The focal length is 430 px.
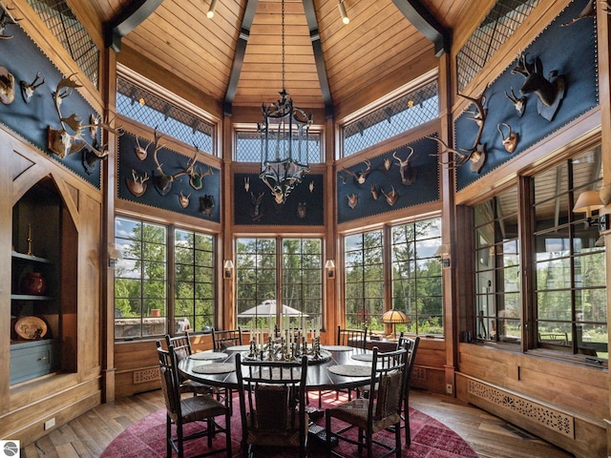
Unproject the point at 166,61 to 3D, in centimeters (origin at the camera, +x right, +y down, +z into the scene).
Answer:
(-212, -256, 661)

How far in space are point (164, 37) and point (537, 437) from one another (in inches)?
264

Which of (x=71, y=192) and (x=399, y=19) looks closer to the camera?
(x=71, y=192)

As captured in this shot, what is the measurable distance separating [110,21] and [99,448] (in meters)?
5.05

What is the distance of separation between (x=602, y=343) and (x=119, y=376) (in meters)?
5.33

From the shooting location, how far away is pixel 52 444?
3.93 meters

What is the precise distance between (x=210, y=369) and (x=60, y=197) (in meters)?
2.67

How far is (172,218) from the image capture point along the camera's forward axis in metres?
6.57

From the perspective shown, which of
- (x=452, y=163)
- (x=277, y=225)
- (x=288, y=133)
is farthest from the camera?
(x=277, y=225)

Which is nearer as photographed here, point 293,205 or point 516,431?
point 516,431

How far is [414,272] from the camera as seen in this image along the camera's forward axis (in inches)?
249

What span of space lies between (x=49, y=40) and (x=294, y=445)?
174 inches

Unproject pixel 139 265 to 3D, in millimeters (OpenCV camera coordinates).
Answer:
(-2370, 526, 6199)

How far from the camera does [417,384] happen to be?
5.94 m

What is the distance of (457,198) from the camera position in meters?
5.61

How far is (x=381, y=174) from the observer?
677cm

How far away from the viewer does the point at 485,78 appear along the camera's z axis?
16.2 feet

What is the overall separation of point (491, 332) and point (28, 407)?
192 inches

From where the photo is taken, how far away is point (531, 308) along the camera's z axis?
4.35 m

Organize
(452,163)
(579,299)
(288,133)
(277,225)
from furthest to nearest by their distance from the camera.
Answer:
(277,225) > (452,163) > (288,133) > (579,299)

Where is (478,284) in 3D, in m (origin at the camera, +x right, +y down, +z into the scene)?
(2.18, 0.70, 5.45)

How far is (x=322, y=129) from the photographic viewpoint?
782 centimetres
